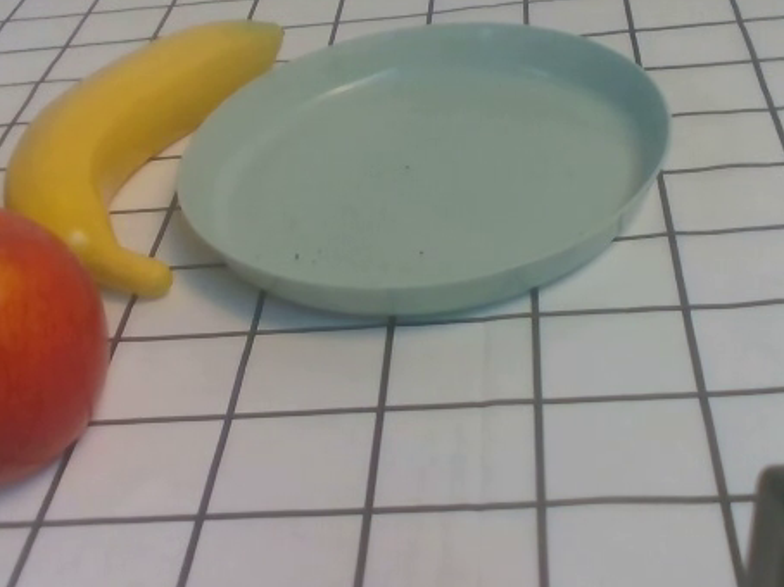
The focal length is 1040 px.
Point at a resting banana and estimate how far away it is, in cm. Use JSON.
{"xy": [140, 104], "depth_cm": 42.7}
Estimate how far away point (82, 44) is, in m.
0.543
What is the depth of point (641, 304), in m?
0.340
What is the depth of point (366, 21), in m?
0.521
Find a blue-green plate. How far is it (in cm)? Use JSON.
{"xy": [432, 170], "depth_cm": 40.8}
